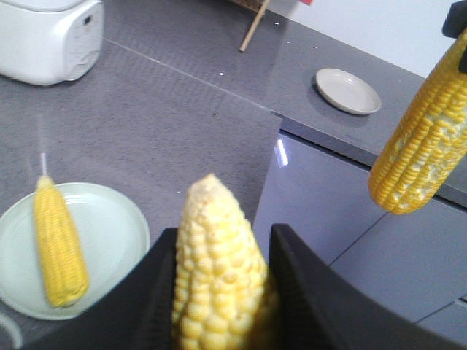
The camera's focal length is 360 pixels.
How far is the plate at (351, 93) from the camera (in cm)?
95.8
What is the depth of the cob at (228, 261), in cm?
9.0
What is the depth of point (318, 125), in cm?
88.3
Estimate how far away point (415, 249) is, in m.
1.050
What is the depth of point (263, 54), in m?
1.049
